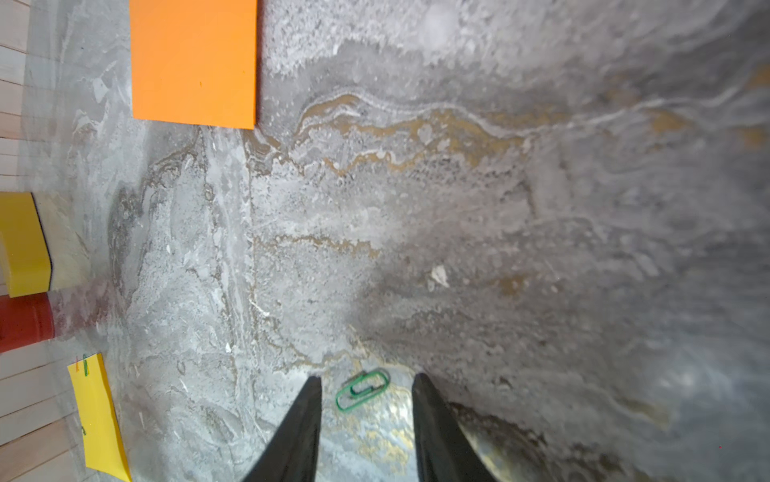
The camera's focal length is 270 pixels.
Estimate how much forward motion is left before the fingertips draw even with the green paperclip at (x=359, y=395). 11 millimetres
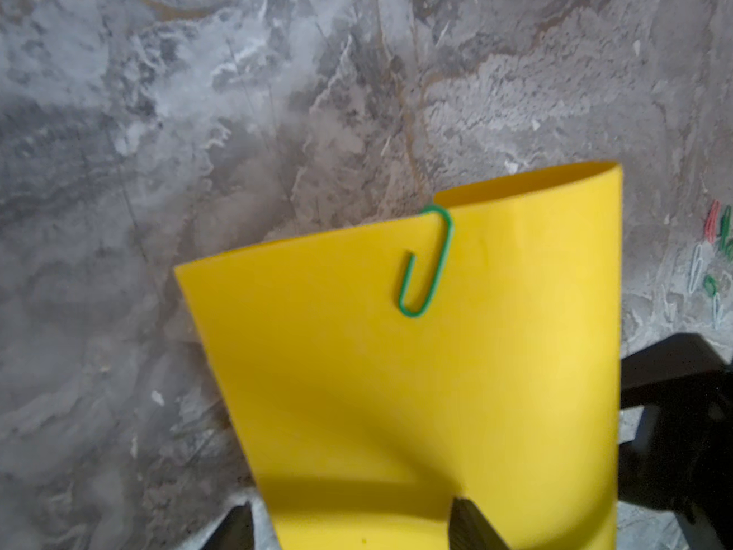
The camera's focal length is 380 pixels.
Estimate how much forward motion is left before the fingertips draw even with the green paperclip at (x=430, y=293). 10 millimetres
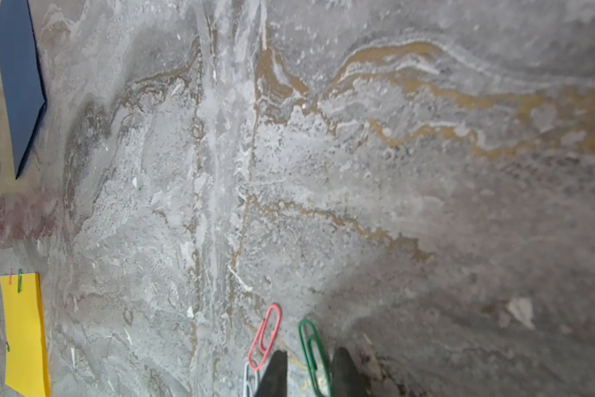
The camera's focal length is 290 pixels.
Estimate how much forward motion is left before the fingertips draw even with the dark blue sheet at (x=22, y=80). 286 millimetres
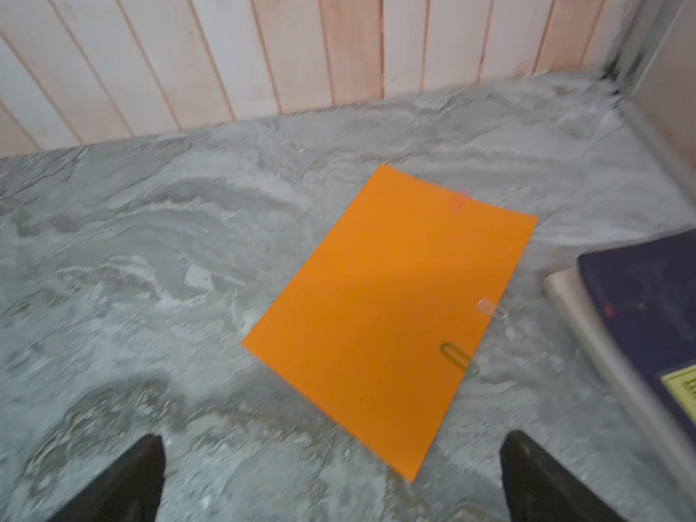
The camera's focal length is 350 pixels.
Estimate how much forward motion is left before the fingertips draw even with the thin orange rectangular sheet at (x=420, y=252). 214 millimetres
